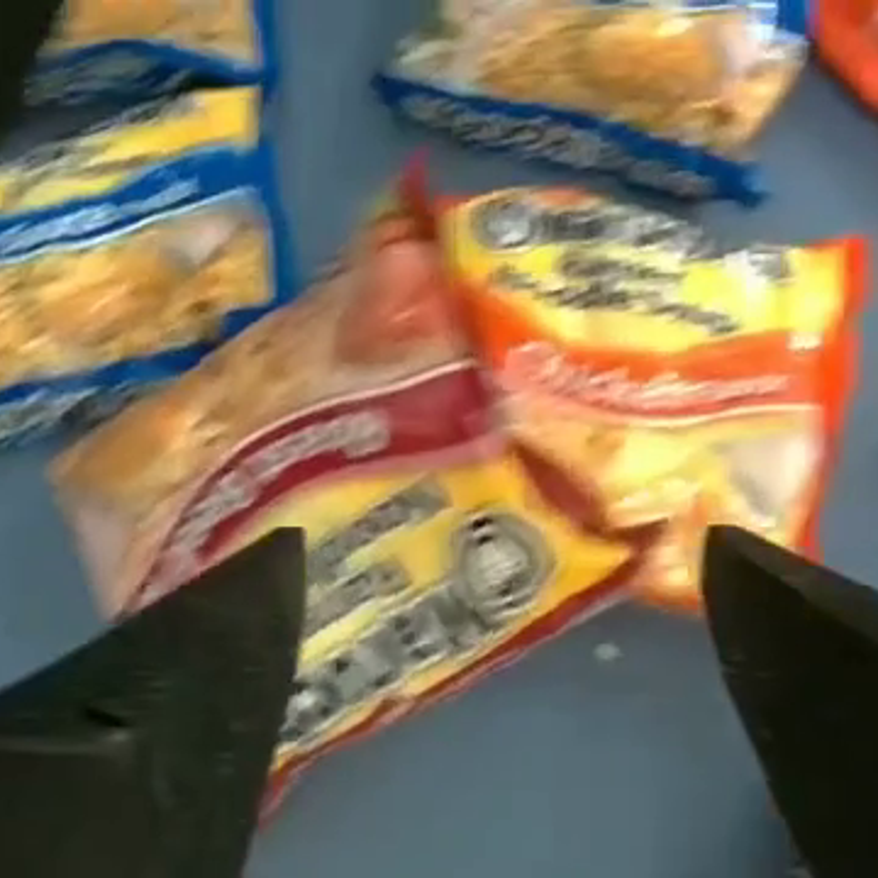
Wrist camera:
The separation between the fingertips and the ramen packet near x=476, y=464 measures 0.05 m.
